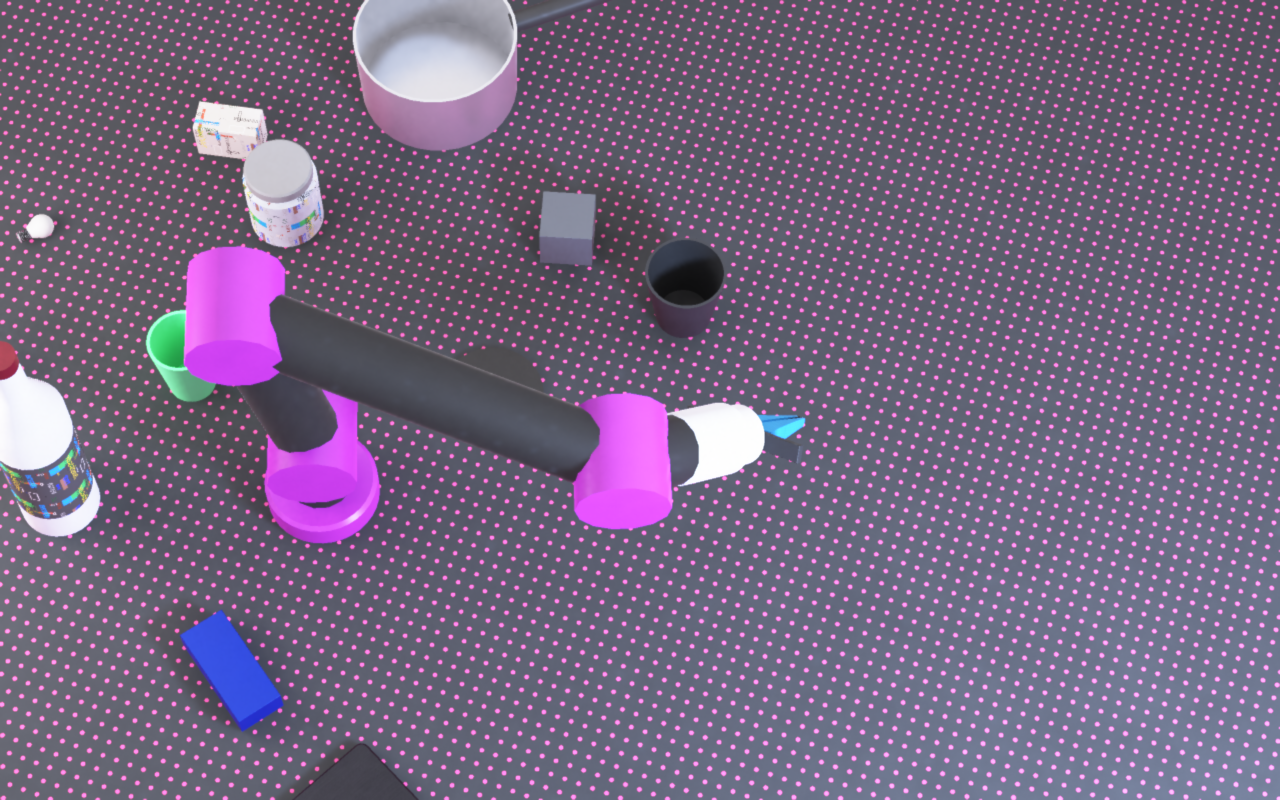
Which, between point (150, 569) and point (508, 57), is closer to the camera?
point (150, 569)

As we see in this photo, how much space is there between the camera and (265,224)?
263.6 cm

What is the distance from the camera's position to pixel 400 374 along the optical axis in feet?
7.231

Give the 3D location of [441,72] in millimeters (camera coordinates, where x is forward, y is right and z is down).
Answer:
(2772, -212, -350)

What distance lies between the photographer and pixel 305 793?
2396 mm

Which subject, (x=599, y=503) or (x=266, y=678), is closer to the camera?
(x=599, y=503)

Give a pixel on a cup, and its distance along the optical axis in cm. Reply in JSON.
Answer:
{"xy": [685, 285], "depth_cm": 264.9}

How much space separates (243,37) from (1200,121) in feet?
3.377

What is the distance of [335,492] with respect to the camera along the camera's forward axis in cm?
244.1

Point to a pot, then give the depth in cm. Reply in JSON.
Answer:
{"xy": [444, 65], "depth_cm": 277.7}

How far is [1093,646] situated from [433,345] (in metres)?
0.721

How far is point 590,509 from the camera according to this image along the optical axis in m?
2.227

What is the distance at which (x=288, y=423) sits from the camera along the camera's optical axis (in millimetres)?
2340

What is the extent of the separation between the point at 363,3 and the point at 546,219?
0.308 m

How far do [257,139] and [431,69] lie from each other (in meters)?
0.210

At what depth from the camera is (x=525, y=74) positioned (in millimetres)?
2778

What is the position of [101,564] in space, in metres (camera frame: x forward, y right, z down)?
(2.510, -0.521, 0.159)

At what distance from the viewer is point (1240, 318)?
265.6cm
